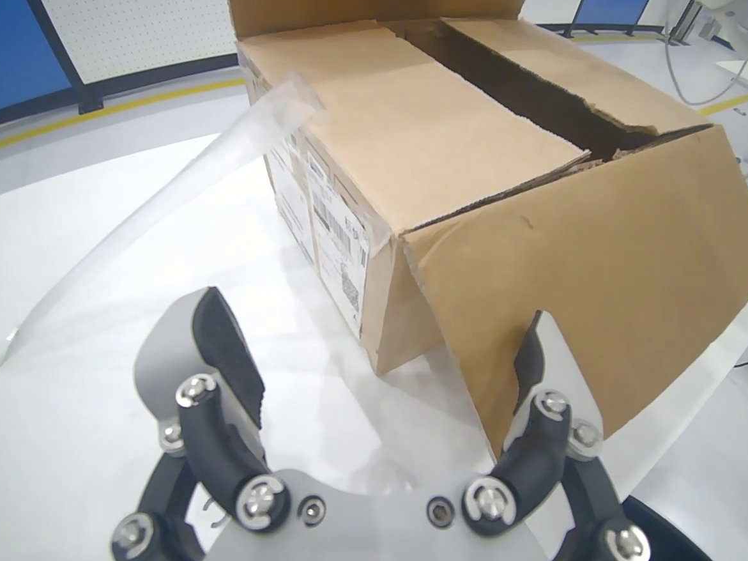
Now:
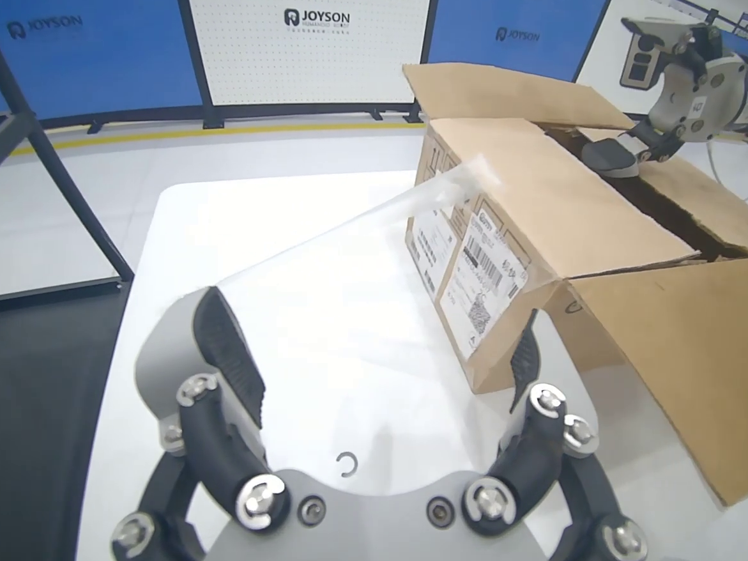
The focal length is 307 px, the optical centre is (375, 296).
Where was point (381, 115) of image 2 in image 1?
hidden
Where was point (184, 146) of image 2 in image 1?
[61, 140]
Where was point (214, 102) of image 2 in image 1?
[84, 81]
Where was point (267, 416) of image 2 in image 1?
[122, 472]
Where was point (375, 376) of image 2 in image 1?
hidden
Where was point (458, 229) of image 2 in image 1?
[302, 184]
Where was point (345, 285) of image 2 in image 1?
[212, 279]
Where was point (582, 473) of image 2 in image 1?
on the gripper
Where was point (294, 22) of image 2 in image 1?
out of view
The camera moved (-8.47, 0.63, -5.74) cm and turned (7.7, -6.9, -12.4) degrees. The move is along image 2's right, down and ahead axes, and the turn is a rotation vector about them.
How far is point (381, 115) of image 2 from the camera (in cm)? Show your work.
In image 1: hidden, so can't triangulate
Estimated depth ~ 244.2 cm
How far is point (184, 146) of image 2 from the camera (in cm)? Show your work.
In image 1: (61, 140)
Lens distortion: too large to triangulate
Estimated depth ~ 188.3 cm
